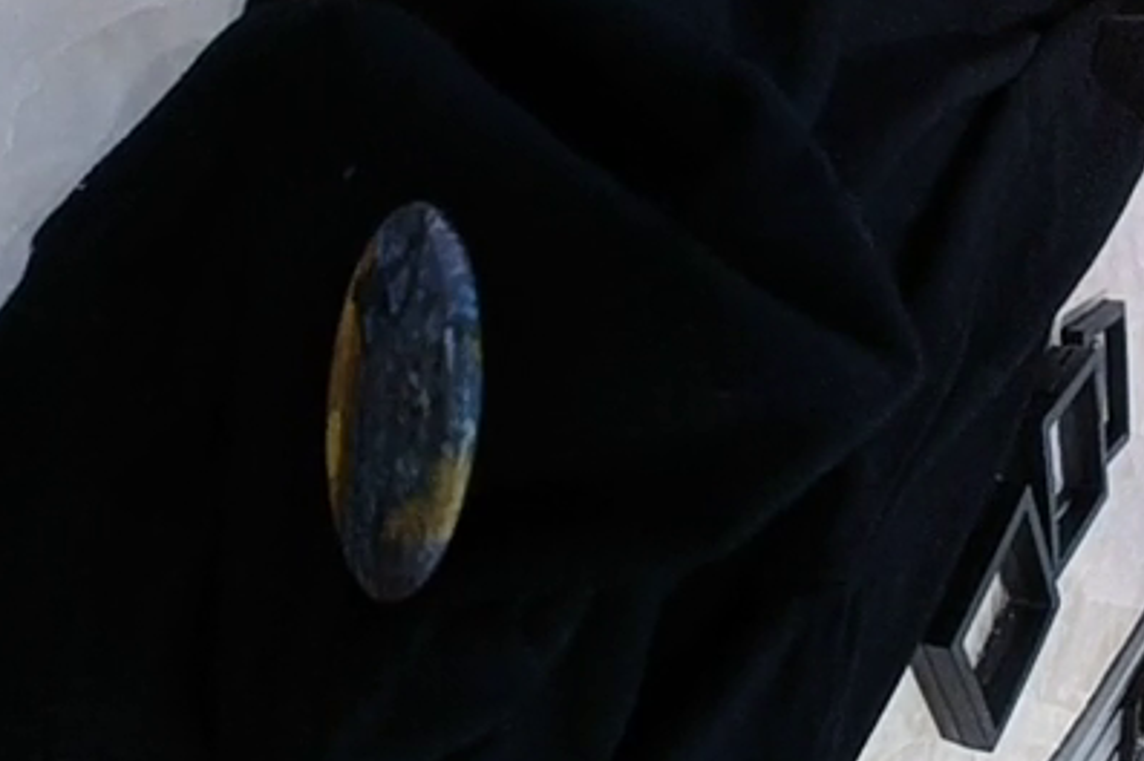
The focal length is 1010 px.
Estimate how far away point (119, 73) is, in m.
0.137
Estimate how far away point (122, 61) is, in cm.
13.7
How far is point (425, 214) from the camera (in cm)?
10.5
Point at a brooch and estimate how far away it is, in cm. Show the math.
Pixel: (401, 402)
Endpoints: (404, 206), (404, 598)
Size in the image = 598 − 206 = 392 px
Real size ≈ 4.2 cm
Depth = focal length × real size ÷ size in the image = 1010 × 4.2 ÷ 392 = 10.8 cm
